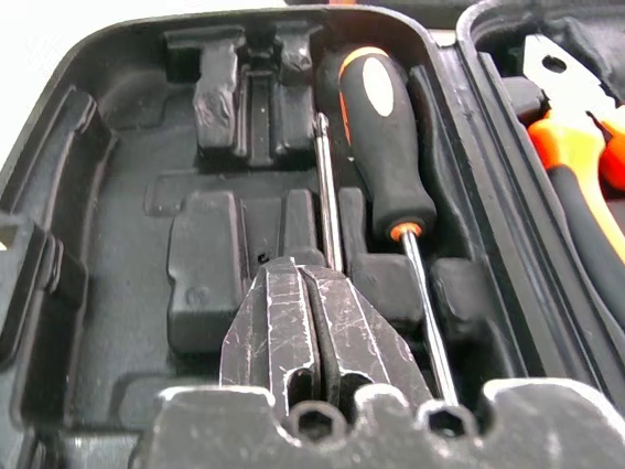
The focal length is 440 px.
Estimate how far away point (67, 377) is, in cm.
12.3
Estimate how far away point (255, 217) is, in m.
0.140
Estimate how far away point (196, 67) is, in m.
0.181
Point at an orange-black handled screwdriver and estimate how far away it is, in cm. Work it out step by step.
Location: (388, 145)
Edge pixels: (375, 233), (435, 220)
Size in pixels = sqrt((435 - 375)^2 + (233 - 220)^2) = 61 px
Real size: about 1.8 cm
Distance = focal length * real size / size in pixels = 440 * 1.8 / 61 = 13.0 cm
